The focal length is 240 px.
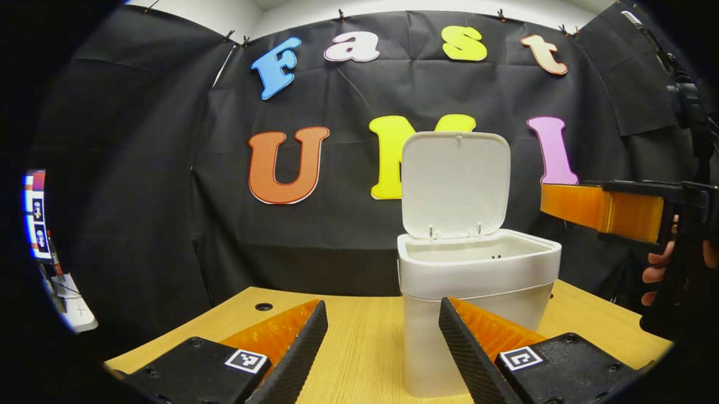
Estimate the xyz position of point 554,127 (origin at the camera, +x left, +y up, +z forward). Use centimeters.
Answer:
(-64.5, 29.3, 55.9)

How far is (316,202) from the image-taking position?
2.225 ft

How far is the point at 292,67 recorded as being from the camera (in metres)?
0.730

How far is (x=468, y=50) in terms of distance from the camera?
63.4 centimetres

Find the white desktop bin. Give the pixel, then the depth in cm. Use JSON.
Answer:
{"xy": [476, 274], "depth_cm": 17.9}

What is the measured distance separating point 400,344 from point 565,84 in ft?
3.661

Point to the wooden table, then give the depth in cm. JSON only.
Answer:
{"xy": [360, 384], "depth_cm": 26.3}

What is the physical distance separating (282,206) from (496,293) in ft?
2.068

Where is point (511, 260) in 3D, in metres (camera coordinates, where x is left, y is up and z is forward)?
(-0.134, -0.060, 0.174)

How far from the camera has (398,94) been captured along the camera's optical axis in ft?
2.182

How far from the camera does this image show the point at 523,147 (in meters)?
0.594

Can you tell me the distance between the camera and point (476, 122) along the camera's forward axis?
2.043 feet

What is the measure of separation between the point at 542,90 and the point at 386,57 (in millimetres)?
586

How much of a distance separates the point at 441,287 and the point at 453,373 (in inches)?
5.94

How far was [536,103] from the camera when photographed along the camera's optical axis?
0.585 m

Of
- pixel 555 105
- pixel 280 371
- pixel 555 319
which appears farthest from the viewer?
pixel 555 105

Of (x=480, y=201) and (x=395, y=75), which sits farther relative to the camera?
(x=395, y=75)

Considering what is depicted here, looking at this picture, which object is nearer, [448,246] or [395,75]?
[448,246]

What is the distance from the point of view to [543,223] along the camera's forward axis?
599 millimetres
